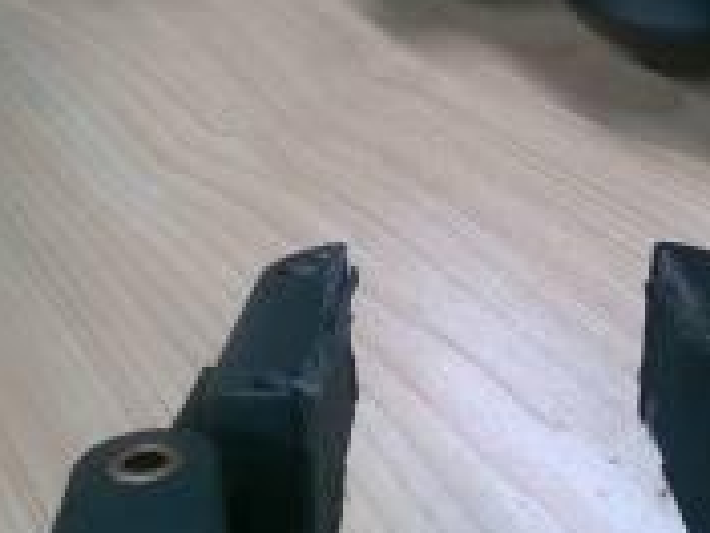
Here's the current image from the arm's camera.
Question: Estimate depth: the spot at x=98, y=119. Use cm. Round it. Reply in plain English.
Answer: The distance between the lens and the spot at x=98, y=119 is 32 cm.

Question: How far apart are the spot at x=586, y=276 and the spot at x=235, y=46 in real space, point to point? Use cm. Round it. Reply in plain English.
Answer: Straight-line distance, the spot at x=586, y=276 to the spot at x=235, y=46: 17 cm.

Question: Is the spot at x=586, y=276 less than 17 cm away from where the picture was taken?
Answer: No.

